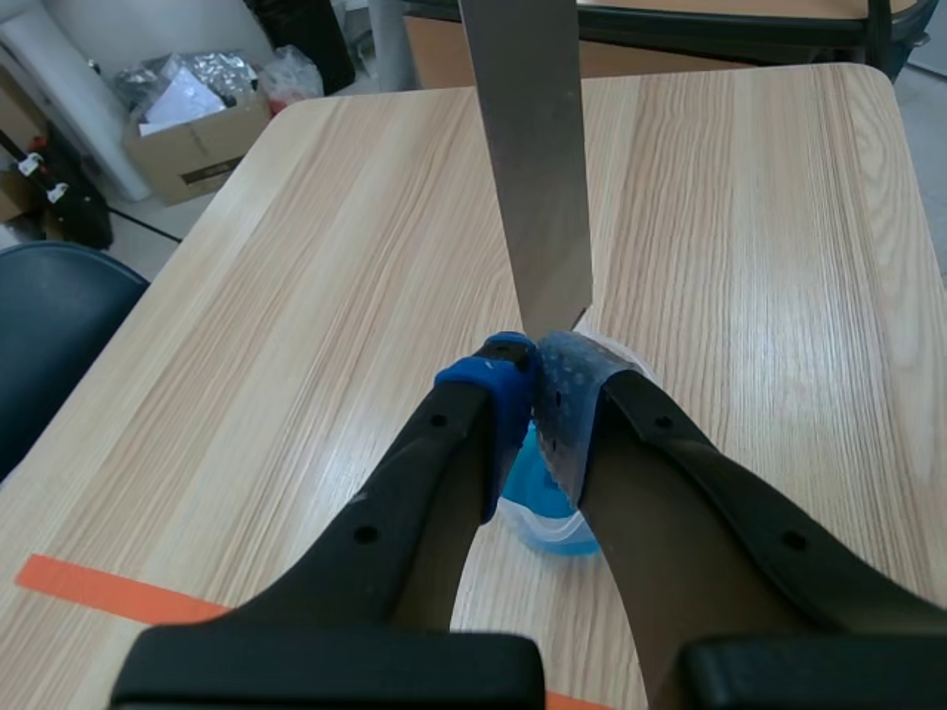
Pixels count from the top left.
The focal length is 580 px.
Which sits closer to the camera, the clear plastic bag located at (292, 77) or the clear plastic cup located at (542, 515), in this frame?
clear plastic cup
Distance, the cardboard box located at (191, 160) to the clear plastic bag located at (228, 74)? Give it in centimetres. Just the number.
31.6
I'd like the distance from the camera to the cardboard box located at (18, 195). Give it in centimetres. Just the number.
172.9
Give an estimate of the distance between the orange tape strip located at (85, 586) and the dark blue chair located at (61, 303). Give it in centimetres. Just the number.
25.2
